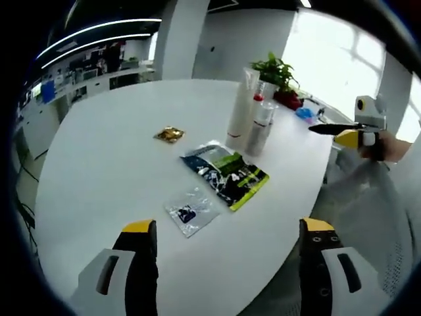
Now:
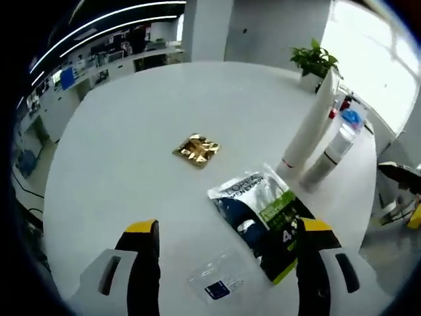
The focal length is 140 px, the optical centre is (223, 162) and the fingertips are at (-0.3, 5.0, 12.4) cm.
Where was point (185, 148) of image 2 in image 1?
[162, 134]
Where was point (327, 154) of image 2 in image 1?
[255, 121]
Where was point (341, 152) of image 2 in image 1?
[265, 118]
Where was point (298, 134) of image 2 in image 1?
[234, 113]
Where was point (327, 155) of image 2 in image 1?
[255, 121]
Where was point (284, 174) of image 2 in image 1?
[231, 145]
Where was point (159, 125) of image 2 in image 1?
[141, 123]
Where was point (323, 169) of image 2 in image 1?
[256, 132]
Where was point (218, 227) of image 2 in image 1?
[186, 175]
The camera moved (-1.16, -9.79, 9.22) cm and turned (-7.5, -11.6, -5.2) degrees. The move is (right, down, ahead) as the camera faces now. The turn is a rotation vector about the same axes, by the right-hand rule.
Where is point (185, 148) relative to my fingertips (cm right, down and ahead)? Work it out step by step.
In image 1: (162, 134)
Lens distortion: too large to triangulate
Estimated depth ≈ 23.4 cm
Right of the camera ≈ -6.6 cm
Down from the camera ≈ -2.4 cm
From the fingertips = (right, down, depth) - fingertips = (-6.6, -2.4, 23.4) - (-0.3, 5.0, 12.4) = (-6.3, -7.4, 11.0) cm
If I closed now, would that point be between the fingertips? no
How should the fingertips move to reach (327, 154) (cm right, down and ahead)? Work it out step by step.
In image 1: (255, 121)
Lens distortion: noticeable, but triangulation still works here
Without the rotation = (255, 121) rotated by (7.5, 11.6, 5.2) degrees = (294, 101)
Shift in y = 101 - 154 = -53 px
Pixels from centre = 101 - 162 = -61 px
Depth = (focal length · move down - pixels from centre · move ahead) / shift = (140 · (-9.79) - (-61) · 9.22) / (-53) = (-1370.6 - (-562.42)) / (-53) = -808.18 / (-53) = 15.2 cm
Right of the camera ≈ 14.3 cm
Down from the camera ≈ -1.1 cm
From the fingertips = (right, down, depth) - fingertips = (14.3, -1.1, 15.2) - (-0.3, 5.0, 12.4) = (14.6, -6.1, 2.8) cm
If I closed now, would that point be between the fingertips? no
